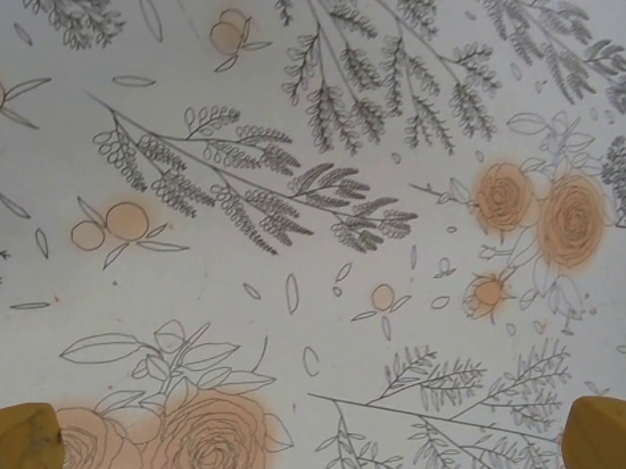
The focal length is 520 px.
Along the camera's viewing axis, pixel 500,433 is 8.6 in out.
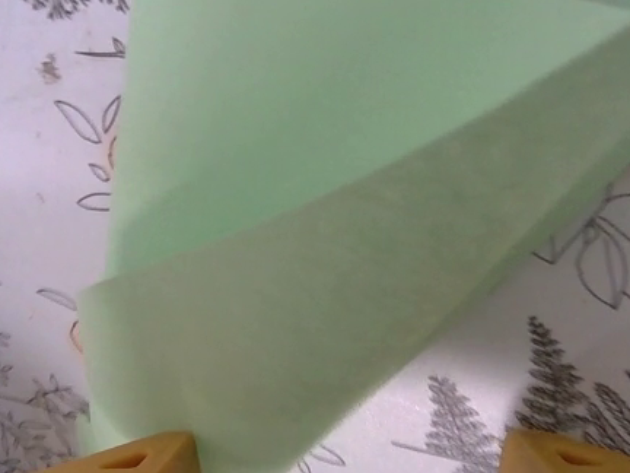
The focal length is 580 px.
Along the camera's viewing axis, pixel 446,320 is 3.5 in out.
